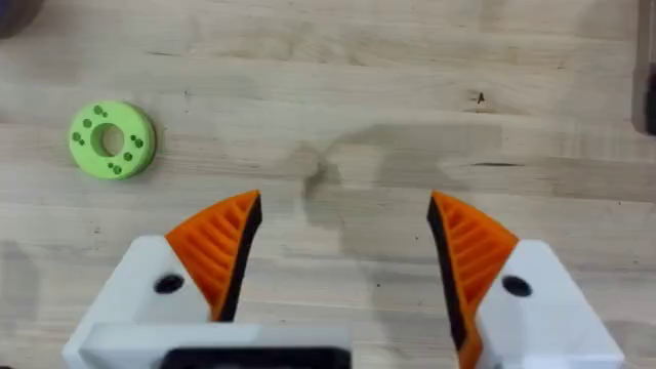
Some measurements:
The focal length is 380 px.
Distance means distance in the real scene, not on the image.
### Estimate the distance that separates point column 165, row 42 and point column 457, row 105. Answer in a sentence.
I'd say 342 mm.

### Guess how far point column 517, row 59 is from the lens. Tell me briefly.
Maybe 425 mm.

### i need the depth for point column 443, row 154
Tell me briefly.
Estimated at 431 mm.

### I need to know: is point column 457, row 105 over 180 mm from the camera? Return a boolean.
True

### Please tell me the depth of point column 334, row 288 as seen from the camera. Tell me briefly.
Roughly 439 mm.

